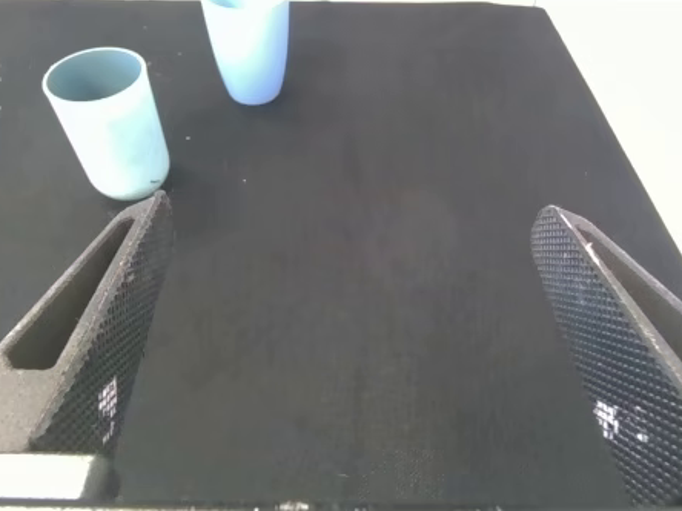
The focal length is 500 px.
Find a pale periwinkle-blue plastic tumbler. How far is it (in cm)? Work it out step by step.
Location: (248, 14)
Endpoints: (212, 43), (286, 43)
Apparent span = 286 − 212 = 74 px
Real span ≈ 6.6 cm
Depth = focal length × real span ÷ apparent span = 500 × 6.6 ÷ 74 = 44.6 cm
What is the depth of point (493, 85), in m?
0.518
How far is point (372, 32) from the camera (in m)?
0.590
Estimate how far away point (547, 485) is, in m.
0.271
